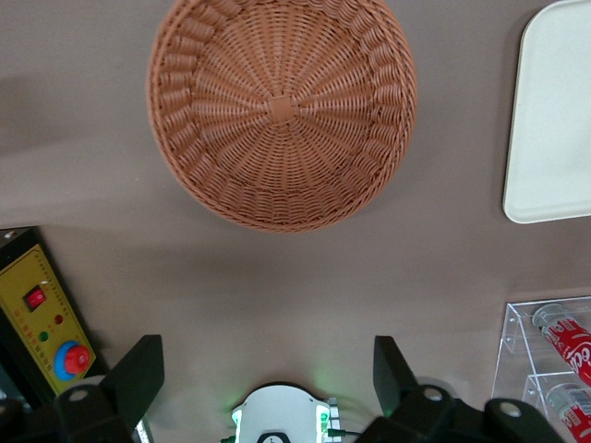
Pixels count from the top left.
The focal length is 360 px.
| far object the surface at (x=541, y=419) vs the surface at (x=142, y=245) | The surface at (x=142, y=245) |
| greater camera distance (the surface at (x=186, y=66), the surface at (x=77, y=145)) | The surface at (x=77, y=145) |
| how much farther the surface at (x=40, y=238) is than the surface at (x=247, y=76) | 0.11 m |
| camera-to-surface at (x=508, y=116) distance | 0.44 m |
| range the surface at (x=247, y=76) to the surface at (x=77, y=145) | 0.24 m |
